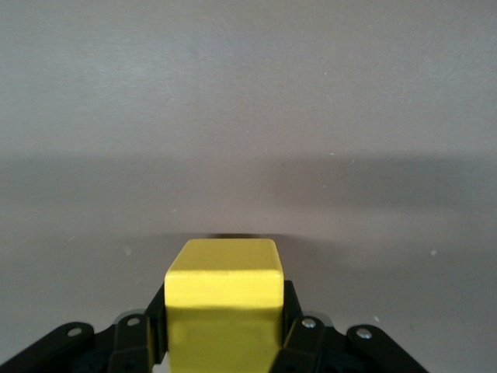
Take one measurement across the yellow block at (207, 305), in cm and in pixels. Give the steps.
Actual size ~ 5.1 cm
Endpoints: (165, 305), (283, 305)
Apparent size = 283 - 165 = 118 px
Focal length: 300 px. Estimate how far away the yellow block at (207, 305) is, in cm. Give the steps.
Depth = focal length * actual size / apparent size = 300 * 5.1 / 118 = 13.0 cm
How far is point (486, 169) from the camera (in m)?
0.165
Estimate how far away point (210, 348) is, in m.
0.132
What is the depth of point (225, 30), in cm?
16.1
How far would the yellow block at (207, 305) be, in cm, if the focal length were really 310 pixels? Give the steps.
Depth = focal length * actual size / apparent size = 310 * 5.1 / 118 = 13.4 cm
